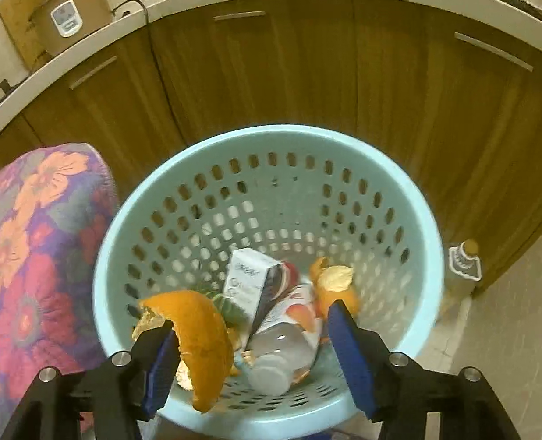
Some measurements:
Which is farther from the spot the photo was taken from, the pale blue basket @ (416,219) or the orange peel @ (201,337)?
the pale blue basket
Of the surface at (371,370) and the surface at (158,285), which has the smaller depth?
the surface at (371,370)
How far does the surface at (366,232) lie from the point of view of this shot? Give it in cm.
about 26.8 centimeters
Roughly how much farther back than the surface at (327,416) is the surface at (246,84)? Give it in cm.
about 53.2 centimeters
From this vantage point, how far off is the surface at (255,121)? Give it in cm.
about 73.6 centimeters
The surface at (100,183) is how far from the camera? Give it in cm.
about 22.4 centimeters
